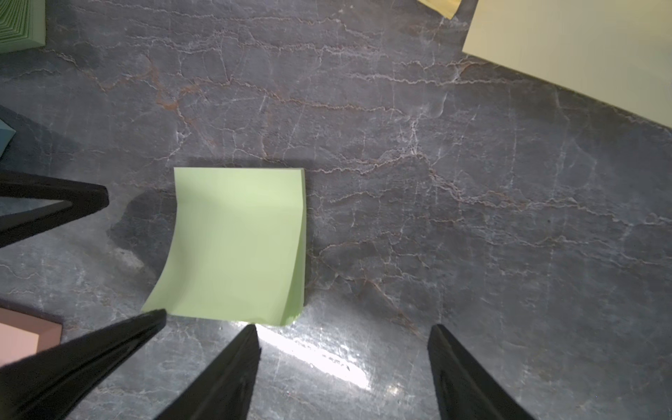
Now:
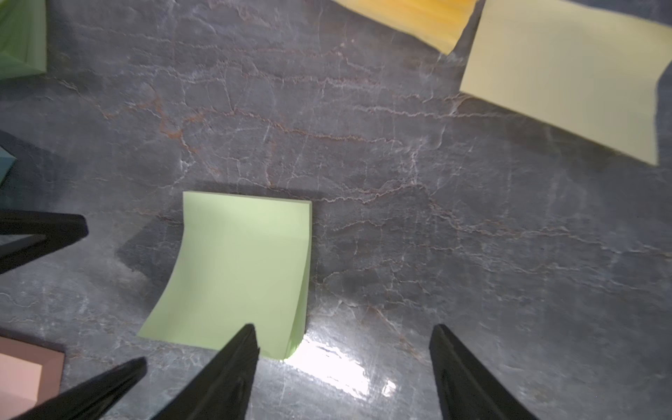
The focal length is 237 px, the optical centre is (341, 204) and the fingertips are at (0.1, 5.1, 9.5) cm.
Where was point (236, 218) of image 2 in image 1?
[230, 191]
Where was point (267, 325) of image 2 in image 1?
[262, 297]
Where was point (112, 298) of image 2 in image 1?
[108, 270]
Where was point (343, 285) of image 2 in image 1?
[340, 258]
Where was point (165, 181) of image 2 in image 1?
[161, 153]
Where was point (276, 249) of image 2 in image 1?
[271, 221]
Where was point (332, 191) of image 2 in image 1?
[329, 162]
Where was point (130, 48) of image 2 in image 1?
[127, 19]
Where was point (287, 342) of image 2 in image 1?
[281, 315]
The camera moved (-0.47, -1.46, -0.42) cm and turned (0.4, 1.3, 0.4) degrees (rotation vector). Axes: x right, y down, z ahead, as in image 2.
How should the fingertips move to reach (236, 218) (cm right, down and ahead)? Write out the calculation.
Match in image 1: (230, 191)
Lens distortion: small, but non-square pixels can throw off triangulation
Depth ~ 14.2 cm
Right of the camera = (x - centre x) * depth / focal length = (236 - 341) * 14.2 / 237 = -6.3 cm
Down from the camera = (y - centre y) * depth / focal length = (218 - 204) * 14.2 / 237 = 0.8 cm
From the fingertips = (right, down, depth) - fingertips = (-6.3, 0.8, 14.2) - (0.1, 5.1, 9.5) = (-6.4, -4.3, 4.7) cm
Would the fingertips close on that exact spot? no
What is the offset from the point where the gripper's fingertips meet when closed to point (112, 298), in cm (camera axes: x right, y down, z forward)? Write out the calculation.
Match in image 1: (108, 270)
Lens distortion: small, but non-square pixels can throw off triangulation
Depth ~ 15.1 cm
Right of the camera ~ -14.7 cm
Down from the camera ~ 5.6 cm
From the fingertips = (right, down, depth) - fingertips = (-14.7, 5.6, 15.1) - (0.1, 5.1, 9.5) = (-14.8, 0.5, 5.6) cm
Would the fingertips close on that exact spot? no
